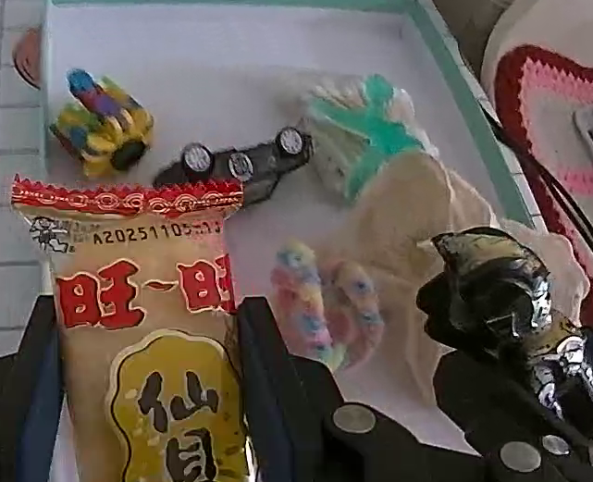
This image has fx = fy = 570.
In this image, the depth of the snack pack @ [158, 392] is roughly 4.2 inches.
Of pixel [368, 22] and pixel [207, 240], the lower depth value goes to pixel [207, 240].
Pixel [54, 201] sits 4.6 inches from the camera.
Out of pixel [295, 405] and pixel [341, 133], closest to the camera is pixel [295, 405].
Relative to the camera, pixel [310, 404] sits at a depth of 3.8 inches.
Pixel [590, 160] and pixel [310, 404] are 15.2 inches apart.
